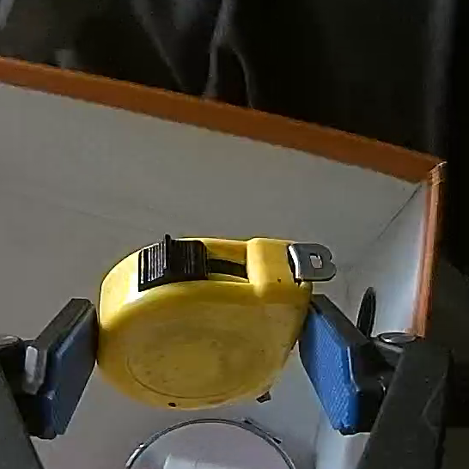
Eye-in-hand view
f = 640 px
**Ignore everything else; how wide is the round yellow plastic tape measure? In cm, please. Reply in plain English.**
Just about 4.0cm.

